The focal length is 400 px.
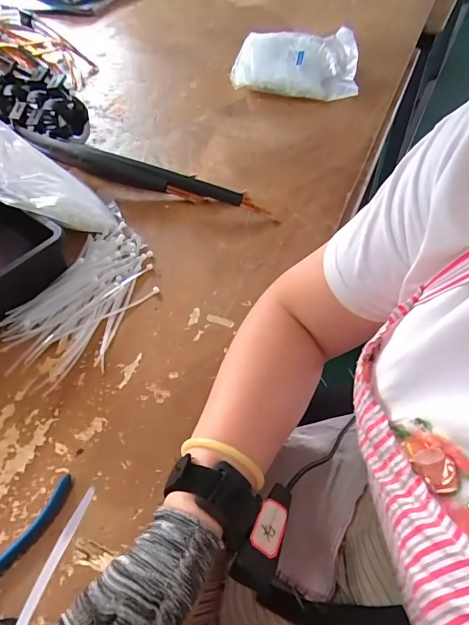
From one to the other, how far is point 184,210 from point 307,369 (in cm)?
32.0

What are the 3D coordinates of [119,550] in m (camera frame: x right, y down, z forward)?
(-0.094, 0.193, 0.327)

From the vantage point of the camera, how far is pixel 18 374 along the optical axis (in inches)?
16.90

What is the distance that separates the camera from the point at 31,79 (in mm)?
667

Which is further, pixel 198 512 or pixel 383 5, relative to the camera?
pixel 383 5

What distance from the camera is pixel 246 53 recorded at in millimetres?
757

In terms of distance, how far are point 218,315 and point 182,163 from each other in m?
0.295

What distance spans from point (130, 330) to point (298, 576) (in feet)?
1.041

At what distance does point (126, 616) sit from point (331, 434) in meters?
0.315

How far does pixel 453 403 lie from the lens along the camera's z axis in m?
0.212

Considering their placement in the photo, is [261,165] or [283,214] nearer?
[283,214]

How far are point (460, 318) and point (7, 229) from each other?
0.566 m

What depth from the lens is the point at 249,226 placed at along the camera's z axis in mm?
546

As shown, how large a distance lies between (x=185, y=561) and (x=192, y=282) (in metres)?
0.310

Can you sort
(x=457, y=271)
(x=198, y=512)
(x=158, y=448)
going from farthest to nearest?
(x=158, y=448)
(x=198, y=512)
(x=457, y=271)

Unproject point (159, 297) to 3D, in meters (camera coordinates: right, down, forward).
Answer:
(-0.090, -0.018, 0.483)

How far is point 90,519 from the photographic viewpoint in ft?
1.122

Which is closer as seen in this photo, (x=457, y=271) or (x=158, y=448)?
(x=457, y=271)

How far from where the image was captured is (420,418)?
0.737ft

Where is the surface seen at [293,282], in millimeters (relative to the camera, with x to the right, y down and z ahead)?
(54, -28, 370)

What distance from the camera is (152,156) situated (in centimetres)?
65.4

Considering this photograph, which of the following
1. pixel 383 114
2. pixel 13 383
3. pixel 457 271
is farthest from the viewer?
pixel 383 114

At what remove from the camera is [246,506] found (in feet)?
0.974
